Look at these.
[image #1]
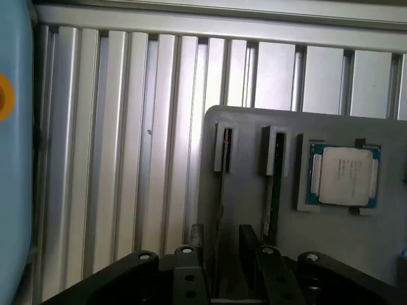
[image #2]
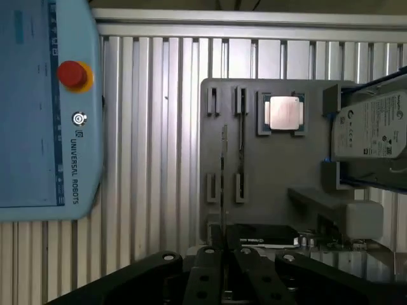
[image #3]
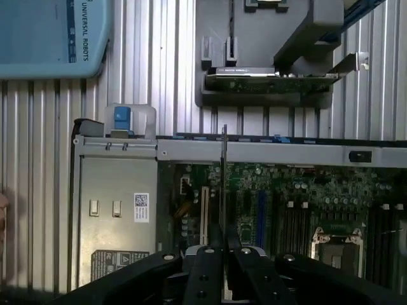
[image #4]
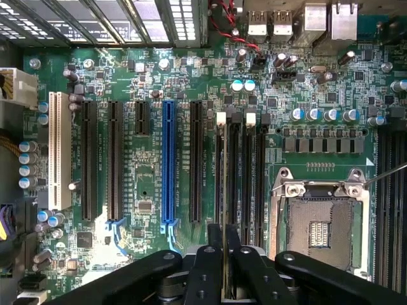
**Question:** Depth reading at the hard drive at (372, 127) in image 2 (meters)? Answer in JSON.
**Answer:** {"value_m": 0.248}

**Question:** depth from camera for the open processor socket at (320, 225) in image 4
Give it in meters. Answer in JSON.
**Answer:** {"value_m": 0.191}

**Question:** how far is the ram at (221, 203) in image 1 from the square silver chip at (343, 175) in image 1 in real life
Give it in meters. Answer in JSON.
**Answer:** {"value_m": 0.093}

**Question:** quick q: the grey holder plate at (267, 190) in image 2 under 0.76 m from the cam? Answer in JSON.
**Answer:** {"value": true}

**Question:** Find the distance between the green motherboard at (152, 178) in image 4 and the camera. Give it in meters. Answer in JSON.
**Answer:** {"value_m": 0.194}

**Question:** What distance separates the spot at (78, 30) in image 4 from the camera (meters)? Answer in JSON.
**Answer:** {"value_m": 0.168}

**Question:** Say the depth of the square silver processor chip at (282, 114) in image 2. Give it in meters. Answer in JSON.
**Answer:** {"value_m": 0.315}

